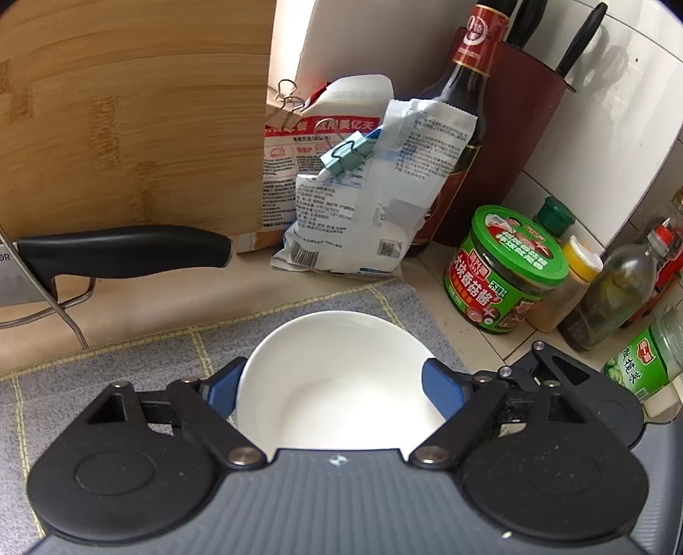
**Question:** How do the black-handled knife near (x=124, y=252) and the dark soy sauce bottle near (x=465, y=107) compare, which is closer to the camera?
**Answer:** The black-handled knife is the nearer one.

**Question:** The dark red knife block near (x=534, y=115) or the grey checked cloth near (x=128, y=372), farther from camera?
**Answer:** I think the dark red knife block.

**Question:** Could you estimate how far the yellow-capped spice bottle near (x=572, y=282) is from the camera? No need to be exact.
**Answer:** It's about 10 inches away.

**Question:** Which is further into the scene, the green-lidded sauce jar near (x=504, y=269) or the bamboo cutting board near (x=128, y=115)?
**Answer:** The green-lidded sauce jar is further away.

**Question:** How far is the surface at (x=503, y=288) from where the picture was taken? No need to be exact.
**Answer:** 9 inches, roughly.

**Question:** Which is nearer in depth, the surface at (x=319, y=152) or the surface at (x=102, y=130)?
**Answer:** The closer one is the surface at (x=102, y=130).

**Question:** Which is further off, the surface at (x=451, y=354) or the surface at (x=201, y=185)?
**Answer:** the surface at (x=451, y=354)

